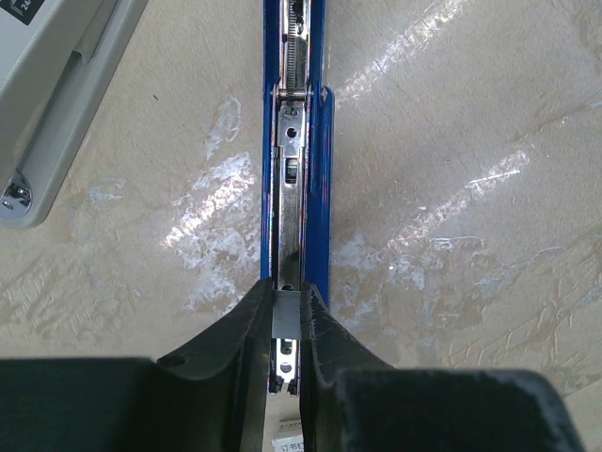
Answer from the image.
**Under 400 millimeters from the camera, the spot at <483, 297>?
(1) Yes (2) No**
(1) Yes

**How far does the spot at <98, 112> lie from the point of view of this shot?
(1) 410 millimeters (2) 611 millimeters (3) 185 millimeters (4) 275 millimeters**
(3) 185 millimeters

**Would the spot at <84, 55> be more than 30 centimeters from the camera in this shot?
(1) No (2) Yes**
(1) No

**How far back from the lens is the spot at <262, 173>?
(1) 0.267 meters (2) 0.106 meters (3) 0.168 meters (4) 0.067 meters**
(3) 0.168 meters

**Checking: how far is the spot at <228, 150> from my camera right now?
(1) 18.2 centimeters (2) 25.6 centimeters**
(1) 18.2 centimeters

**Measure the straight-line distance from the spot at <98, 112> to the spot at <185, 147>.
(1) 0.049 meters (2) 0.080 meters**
(1) 0.049 meters

